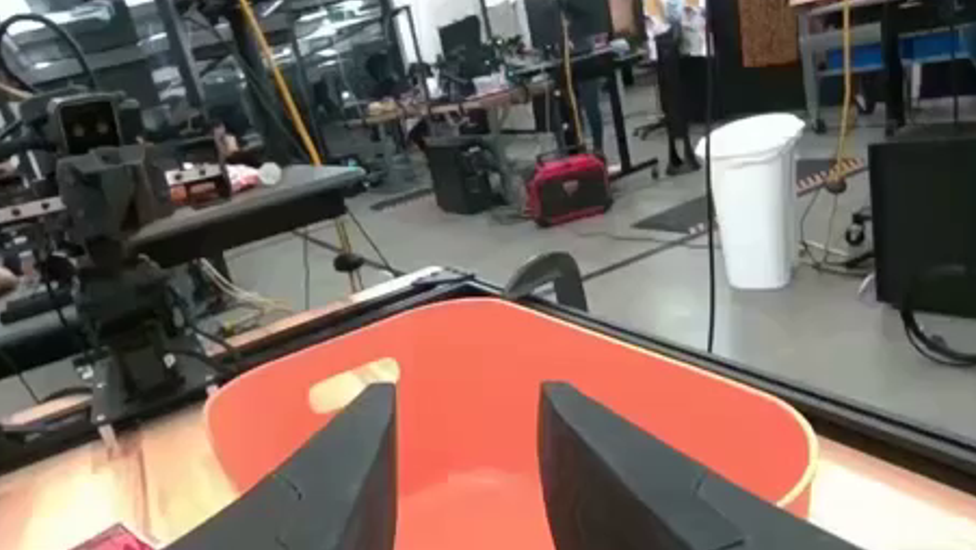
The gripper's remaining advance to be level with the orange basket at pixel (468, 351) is 0.29 metres.
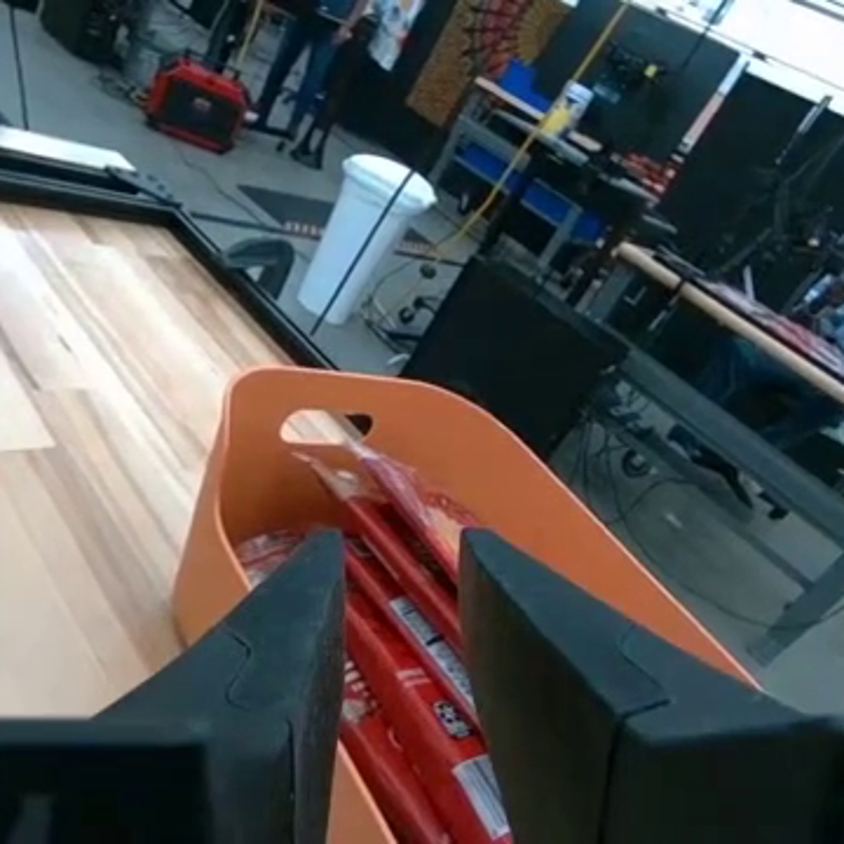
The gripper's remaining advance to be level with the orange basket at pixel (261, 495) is 0.25 metres.
